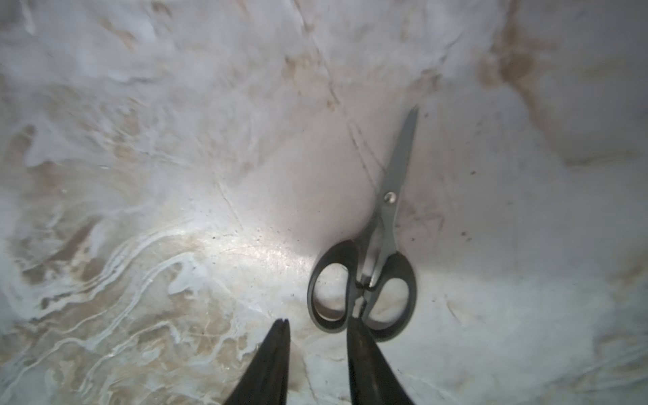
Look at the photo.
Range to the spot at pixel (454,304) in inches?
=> approx. 5.1 inches
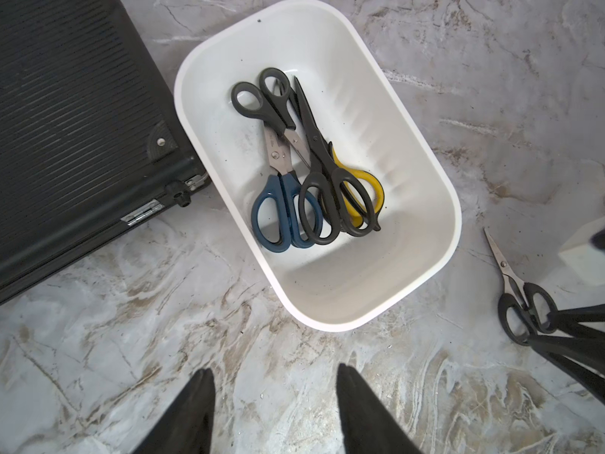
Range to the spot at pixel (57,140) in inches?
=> approx. 6.8 inches
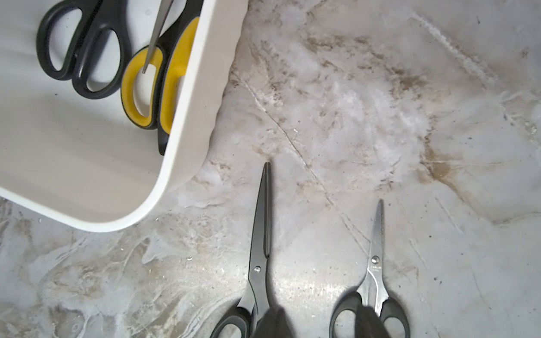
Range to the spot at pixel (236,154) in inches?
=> approx. 8.9 inches
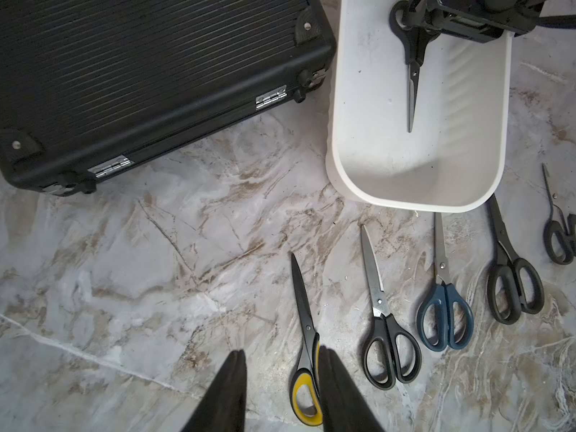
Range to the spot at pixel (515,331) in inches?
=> approx. 11.4 inches
